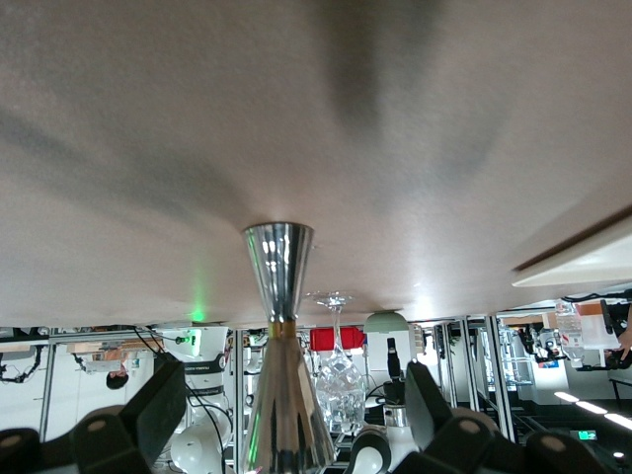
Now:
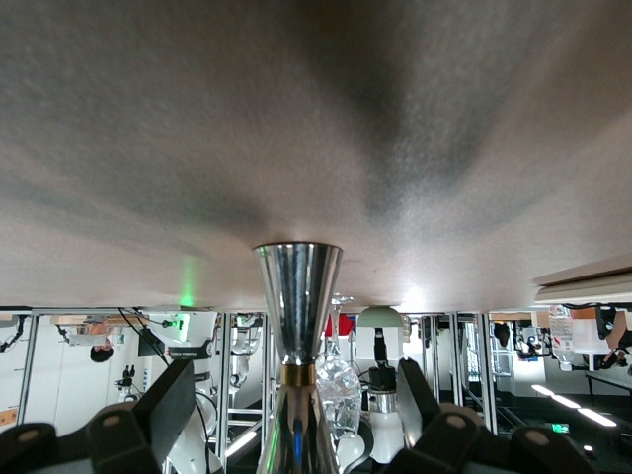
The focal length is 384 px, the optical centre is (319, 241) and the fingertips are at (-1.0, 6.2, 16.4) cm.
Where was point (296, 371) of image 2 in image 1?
[280, 328]
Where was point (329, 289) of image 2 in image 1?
[303, 262]
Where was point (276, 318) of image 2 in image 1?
[263, 287]
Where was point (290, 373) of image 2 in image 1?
[274, 330]
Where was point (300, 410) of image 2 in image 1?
[282, 365]
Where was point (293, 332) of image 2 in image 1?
[276, 295]
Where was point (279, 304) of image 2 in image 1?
[264, 275]
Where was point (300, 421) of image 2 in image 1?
[281, 375]
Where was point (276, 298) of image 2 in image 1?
[262, 271]
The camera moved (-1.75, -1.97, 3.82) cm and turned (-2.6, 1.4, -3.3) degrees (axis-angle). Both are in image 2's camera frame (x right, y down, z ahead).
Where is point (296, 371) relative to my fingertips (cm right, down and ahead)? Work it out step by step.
In image 1: (280, 328)
Lens distortion: small
Corrected for the turn = (280, 328) rotated by (2.6, -1.4, 3.3) degrees = (266, 307)
Shift in y = 307 - 371 = -64 px
Pixels from centre = 307 - 241 = 66 px
Depth = (focal length · move down - pixels from centre · move ahead) / shift = (384 · (-1.97) - 66 · 3.82) / (-64) = (-756.48 - 252.12) / (-64) = -1008.6 / (-64) = 15.8 cm
Right of the camera = (x - centre x) · depth / focal length = (296 - 319) · 15.8 / 384 = -0.9 cm
Down from the camera = (y - centre y) · depth / focal length = (371 - 241) · 15.8 / 384 = 5.3 cm
From the fingertips = (right, down, depth) - fingertips = (-0.9, 5.3, 15.8) - (-1.0, 6.2, 16.4) = (0.1, -0.9, -0.6) cm
Would the fingertips close on that exact spot? yes
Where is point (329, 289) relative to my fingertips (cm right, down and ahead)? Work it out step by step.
In image 1: (303, 262)
Lens distortion: small
Corrected for the turn = (303, 262) rotated by (2.6, -1.4, 3.3) degrees = (293, 243)
Shift in y = 243 - 289 = -46 px
Pixels from centre = 243 - 241 = 2 px
Depth = (focal length · move down - pixels from centre · move ahead) / shift = (384 · (-1.97) - 2 · 3.82) / (-46) = (-756.48 - 7.64) / (-46) = -764.12 / (-46) = 16.6 cm
Right of the camera = (x - centre x) · depth / focal length = (329 - 319) · 16.6 / 384 = 0.4 cm
Down from the camera = (y - centre y) · depth / focal length = (289 - 241) · 16.6 / 384 = 2.1 cm
From the fingertips = (right, down, depth) - fingertips = (0.4, 2.1, 16.6) - (-1.0, 6.2, 16.4) = (1.4, -4.1, 0.2) cm
Would the fingertips close on that exact spot? no
